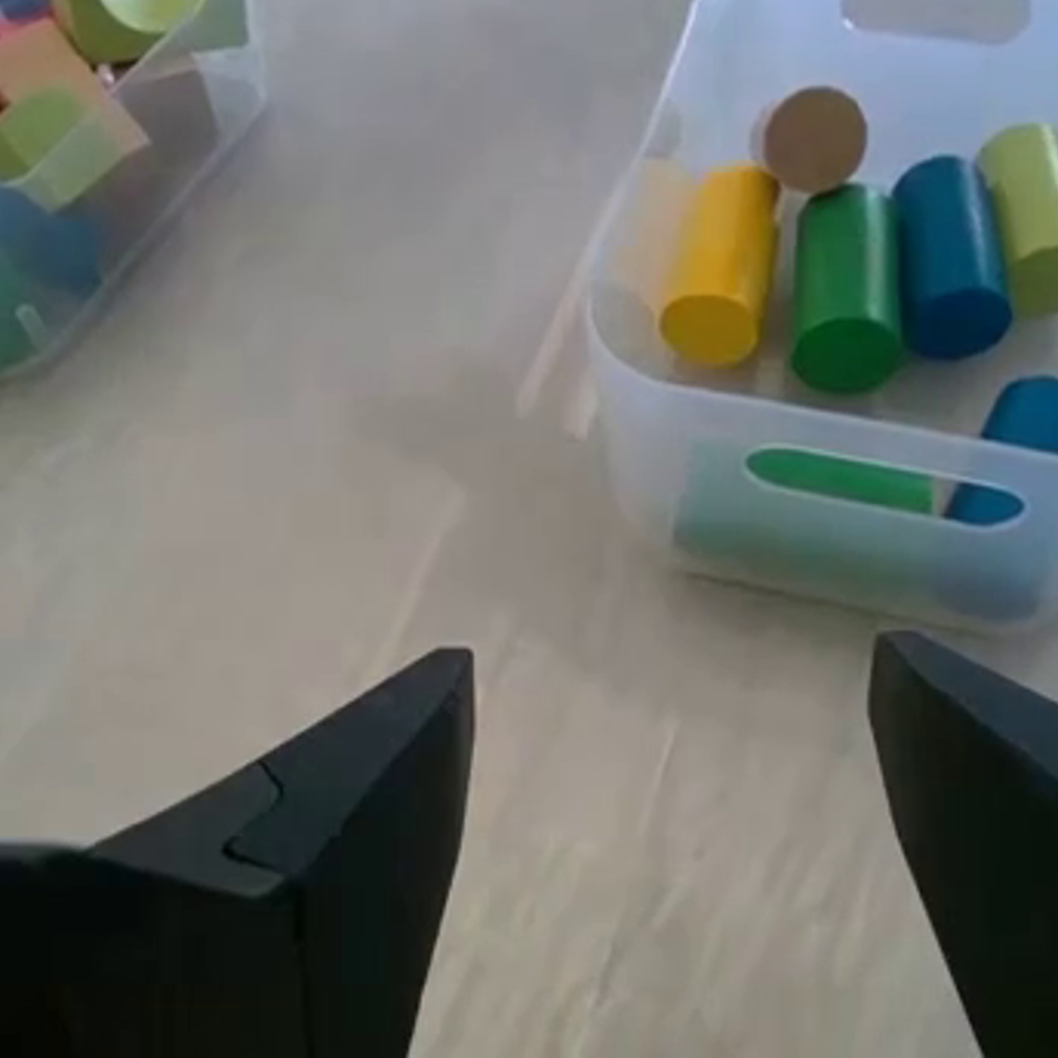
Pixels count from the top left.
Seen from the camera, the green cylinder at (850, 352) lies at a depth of 279 mm.
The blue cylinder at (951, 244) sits 287 mm from the camera.
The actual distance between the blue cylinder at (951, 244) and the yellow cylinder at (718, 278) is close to 69 mm.
